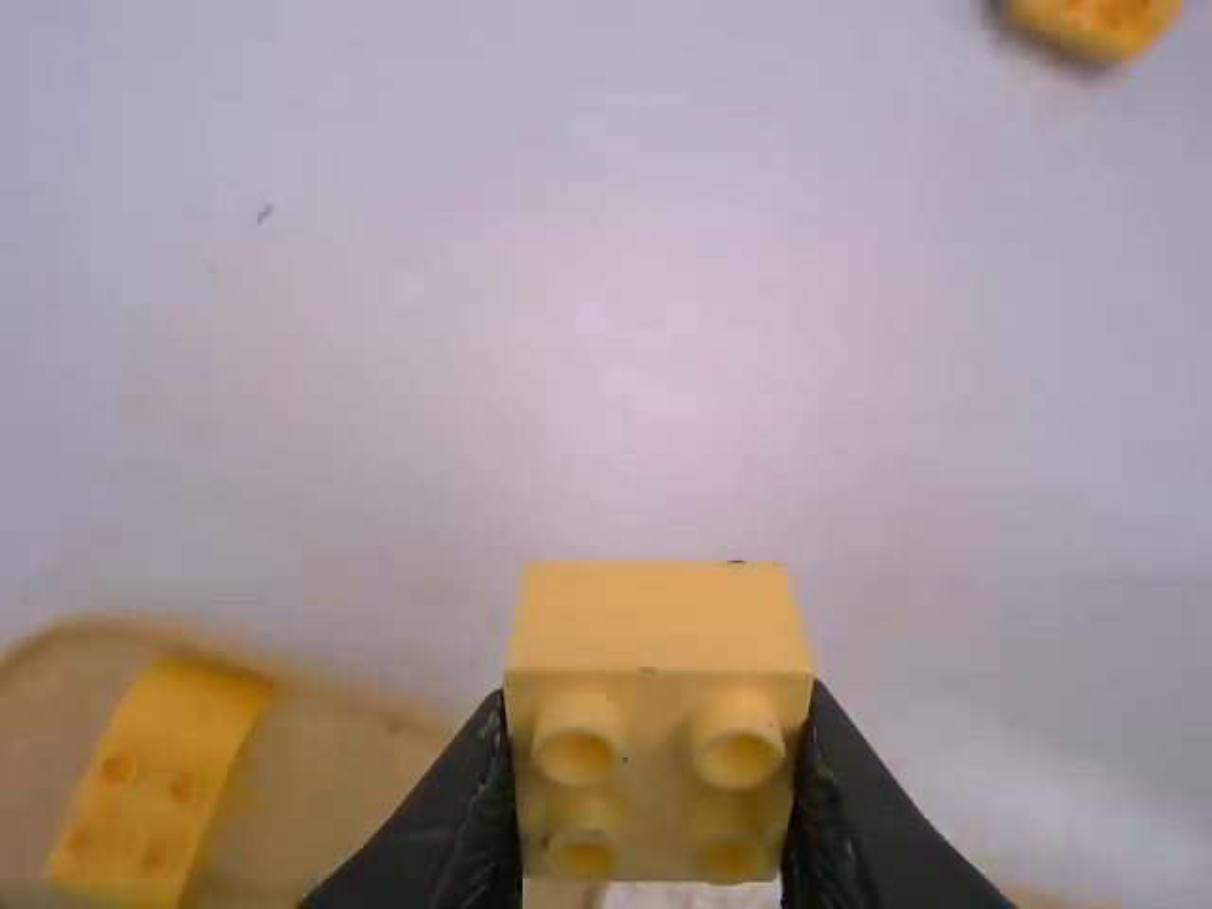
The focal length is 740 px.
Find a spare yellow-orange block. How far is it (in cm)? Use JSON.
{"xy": [152, 786], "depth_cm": 18.3}
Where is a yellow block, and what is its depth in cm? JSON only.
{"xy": [658, 616], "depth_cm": 8.8}
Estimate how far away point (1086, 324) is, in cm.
27.1
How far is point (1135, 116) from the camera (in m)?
0.282
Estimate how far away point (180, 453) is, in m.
0.211
